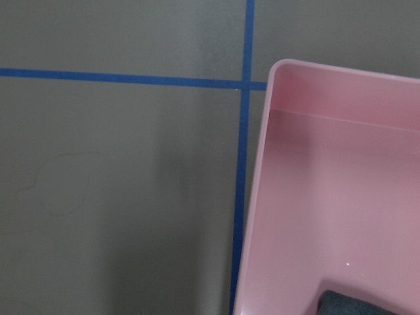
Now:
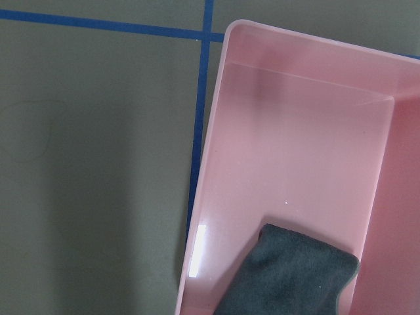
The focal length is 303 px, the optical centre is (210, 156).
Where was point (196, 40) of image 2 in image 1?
[236, 89]
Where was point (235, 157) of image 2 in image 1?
[283, 210]
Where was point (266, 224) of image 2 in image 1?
[327, 291]
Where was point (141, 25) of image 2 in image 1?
[181, 79]
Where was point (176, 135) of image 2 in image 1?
[217, 187]
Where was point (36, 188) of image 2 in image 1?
[70, 247]
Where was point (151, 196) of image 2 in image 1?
[191, 256]
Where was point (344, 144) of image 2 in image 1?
[411, 193]
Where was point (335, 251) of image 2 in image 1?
out of view
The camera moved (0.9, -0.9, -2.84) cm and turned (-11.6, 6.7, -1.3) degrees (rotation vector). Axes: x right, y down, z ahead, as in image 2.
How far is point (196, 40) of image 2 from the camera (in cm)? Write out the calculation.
In image 1: (236, 89)
Lens distortion: small
With the camera's turn undone = (236, 89) rotated by (11.6, -6.7, 1.3) degrees = (203, 21)
Parallax in y = 21 - 40 = -19 px
Pixels from centre = 21 - 156 = -135 px
Depth = (focal length * move down - pixels from centre * move ahead) / parallax = (303 * (-0.9) - (-135) * (-2.84)) / (-19) = (-272.7 - 383.4) / (-19) = -656.1 / (-19) = 34.5 cm
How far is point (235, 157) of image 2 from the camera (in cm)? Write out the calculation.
In image 1: (283, 210)
Lens distortion: small
With the camera's turn undone = (283, 210) rotated by (11.6, -6.7, 1.3) degrees = (245, 149)
Parallax in x = 245 - 235 = 10 px
Pixels from centre = 245 - 210 = 35 px
Depth = (focal length * move right - pixels from centre * move ahead) / parallax = (303 * 0.9 - 35 * (-2.84)) / 10 = (272.7 - (-99.4)) / 10 = 372.1 / 10 = 37.2 cm
